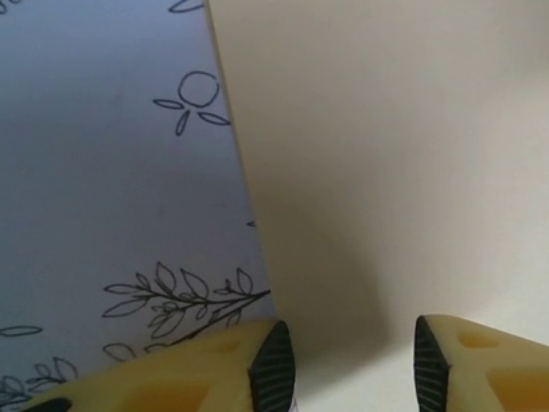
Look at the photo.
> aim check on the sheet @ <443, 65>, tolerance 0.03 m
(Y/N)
N.
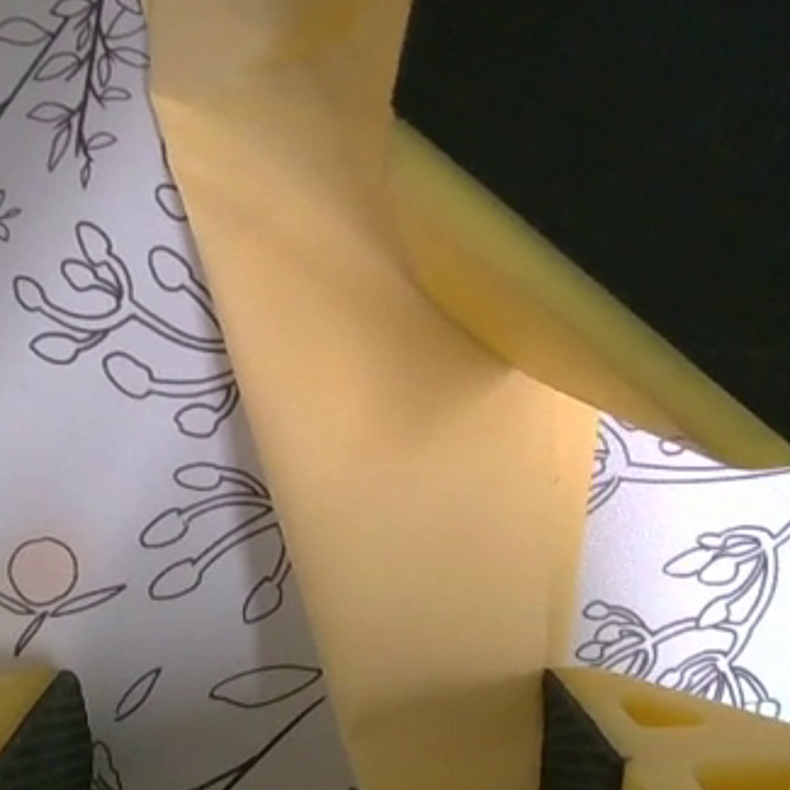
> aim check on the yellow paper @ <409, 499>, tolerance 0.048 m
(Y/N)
Y.
